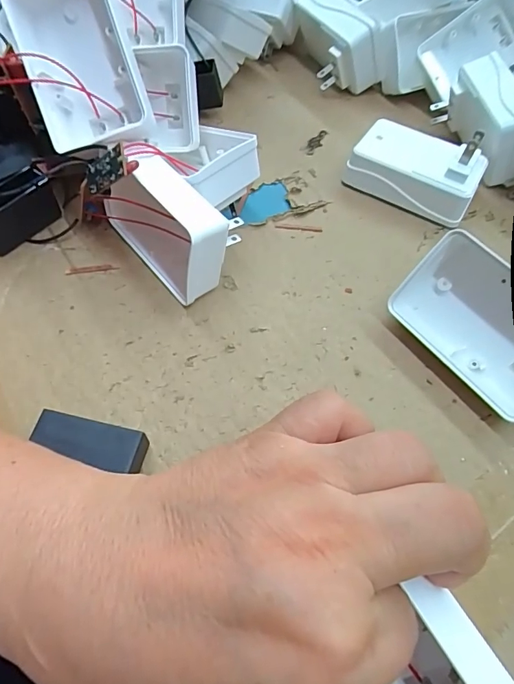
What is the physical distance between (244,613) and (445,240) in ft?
0.642

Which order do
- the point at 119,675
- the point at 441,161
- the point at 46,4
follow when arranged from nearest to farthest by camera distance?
1. the point at 119,675
2. the point at 46,4
3. the point at 441,161

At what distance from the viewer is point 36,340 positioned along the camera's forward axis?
9.11 inches

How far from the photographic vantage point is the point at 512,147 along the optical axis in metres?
0.289

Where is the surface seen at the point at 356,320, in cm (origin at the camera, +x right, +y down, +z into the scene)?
(5.9, -1.3, 25.1)

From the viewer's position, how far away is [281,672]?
9.2 centimetres

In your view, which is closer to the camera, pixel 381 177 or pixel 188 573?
pixel 188 573

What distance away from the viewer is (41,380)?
0.218 meters

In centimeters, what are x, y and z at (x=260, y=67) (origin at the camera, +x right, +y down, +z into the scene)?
(0.3, -25.1, 38.8)

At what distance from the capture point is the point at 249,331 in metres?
0.242

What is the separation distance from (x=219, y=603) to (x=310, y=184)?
0.282m

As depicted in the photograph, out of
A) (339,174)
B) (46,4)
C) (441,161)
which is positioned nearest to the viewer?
(46,4)

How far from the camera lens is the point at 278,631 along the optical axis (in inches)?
3.72

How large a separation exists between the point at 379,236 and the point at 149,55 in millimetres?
178

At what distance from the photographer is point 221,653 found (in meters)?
0.095

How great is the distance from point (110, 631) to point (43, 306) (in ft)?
0.621

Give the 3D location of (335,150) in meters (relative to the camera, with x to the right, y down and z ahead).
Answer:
(0.061, -0.151, 0.334)

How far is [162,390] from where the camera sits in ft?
0.722

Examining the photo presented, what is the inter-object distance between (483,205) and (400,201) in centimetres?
6.3

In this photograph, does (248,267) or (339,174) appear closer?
(248,267)

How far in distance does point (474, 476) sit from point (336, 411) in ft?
0.378

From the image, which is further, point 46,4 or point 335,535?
point 46,4

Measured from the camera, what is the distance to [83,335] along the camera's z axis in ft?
0.770
